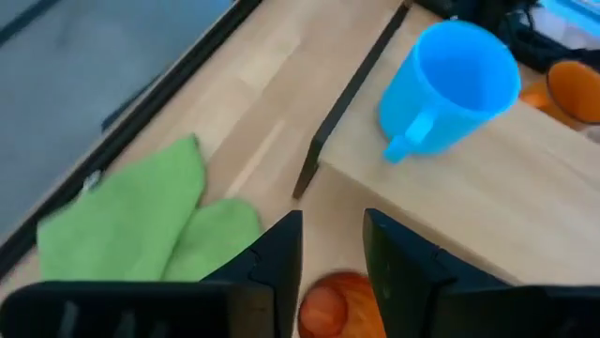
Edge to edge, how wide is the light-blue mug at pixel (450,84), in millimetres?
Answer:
82 mm
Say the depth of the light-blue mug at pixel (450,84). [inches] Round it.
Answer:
11 in
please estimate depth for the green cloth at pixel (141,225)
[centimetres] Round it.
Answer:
36 cm
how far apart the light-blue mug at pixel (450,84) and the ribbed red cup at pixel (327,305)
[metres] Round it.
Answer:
0.29 m
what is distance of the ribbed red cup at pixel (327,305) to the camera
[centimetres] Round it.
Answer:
38 cm
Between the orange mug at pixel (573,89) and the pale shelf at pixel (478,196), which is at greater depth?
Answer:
the orange mug
